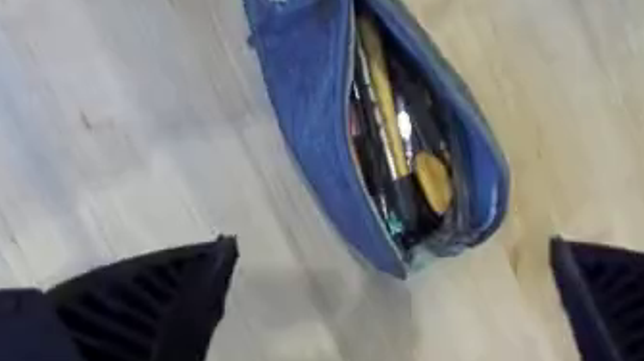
Operator: Point (41, 58) — depth? Answer in centimetres. Tell me briefly.
Robot: The camera is 41.8 cm from point (41, 58).
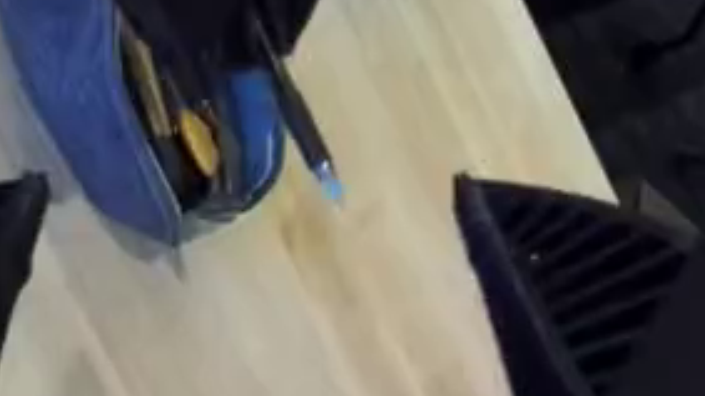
Operator: Point (474, 36) — depth? Answer in centimetres. Tell me briefly.
Robot: The camera is 72.4 cm from point (474, 36).
